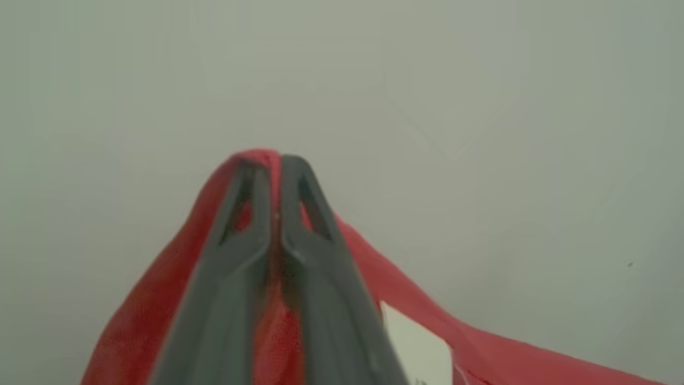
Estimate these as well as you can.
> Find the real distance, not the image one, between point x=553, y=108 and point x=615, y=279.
roughly 25 cm
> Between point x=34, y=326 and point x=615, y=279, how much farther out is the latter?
roughly 31 cm
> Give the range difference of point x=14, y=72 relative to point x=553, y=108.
roughly -21 cm
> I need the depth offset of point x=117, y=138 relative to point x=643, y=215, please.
roughly -31 cm
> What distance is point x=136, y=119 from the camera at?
roughly 25 cm
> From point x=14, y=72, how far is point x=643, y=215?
roughly 58 cm
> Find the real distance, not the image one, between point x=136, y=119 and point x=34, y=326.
roughly 14 cm
